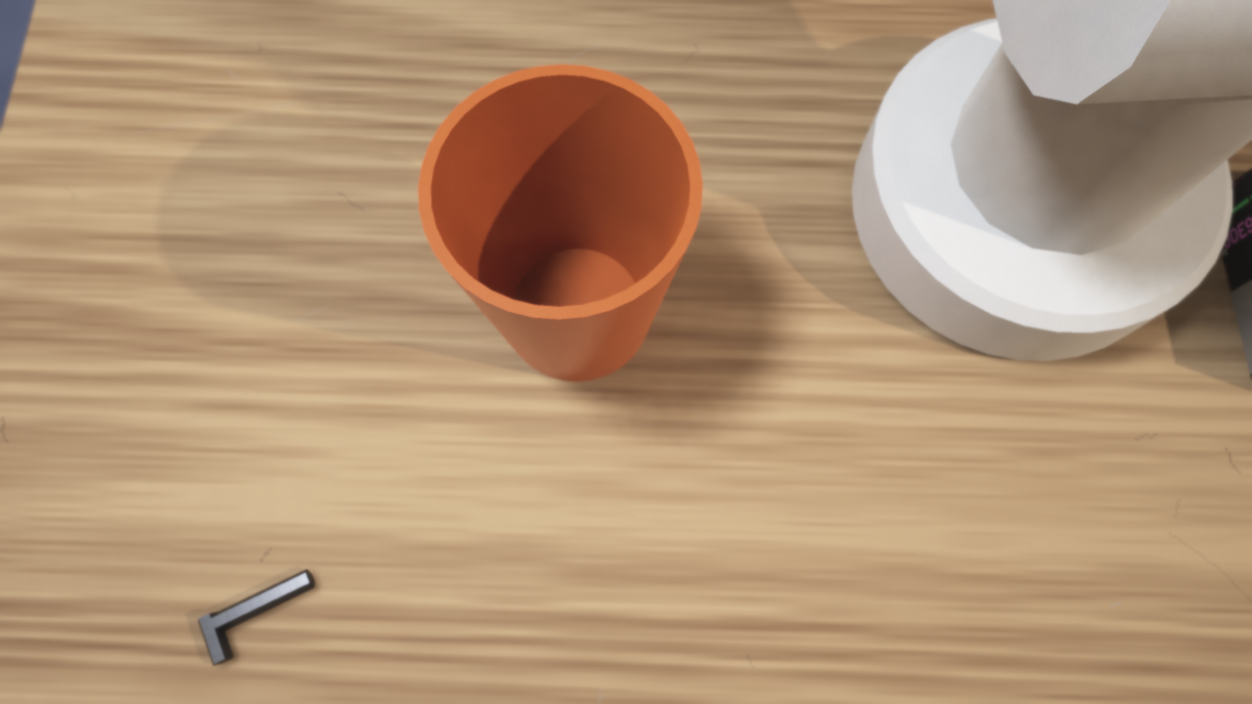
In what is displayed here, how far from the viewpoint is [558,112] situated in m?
0.24

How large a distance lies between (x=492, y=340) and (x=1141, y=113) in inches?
7.45

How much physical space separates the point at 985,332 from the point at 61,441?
0.941ft

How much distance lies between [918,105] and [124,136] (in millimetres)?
267

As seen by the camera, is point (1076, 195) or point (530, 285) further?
point (530, 285)

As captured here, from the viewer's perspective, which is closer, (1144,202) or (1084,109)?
(1084,109)

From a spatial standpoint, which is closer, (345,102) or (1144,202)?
(1144,202)

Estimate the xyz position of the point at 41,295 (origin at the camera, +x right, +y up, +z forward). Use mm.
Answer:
(-191, 18, 300)

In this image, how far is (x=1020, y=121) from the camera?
0.24 meters

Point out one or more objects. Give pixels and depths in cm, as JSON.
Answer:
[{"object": "hex key", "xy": [247, 611], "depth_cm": 26.4}]

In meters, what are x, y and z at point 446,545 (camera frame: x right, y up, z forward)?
(-0.054, -0.058, 0.276)

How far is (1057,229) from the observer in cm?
25.5

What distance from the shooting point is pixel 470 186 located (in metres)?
0.24

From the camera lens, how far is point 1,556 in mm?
274

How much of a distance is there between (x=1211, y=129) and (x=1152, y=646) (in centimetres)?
15.1

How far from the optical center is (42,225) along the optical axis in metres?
0.31

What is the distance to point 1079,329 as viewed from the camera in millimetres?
264

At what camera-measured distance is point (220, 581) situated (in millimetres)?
272
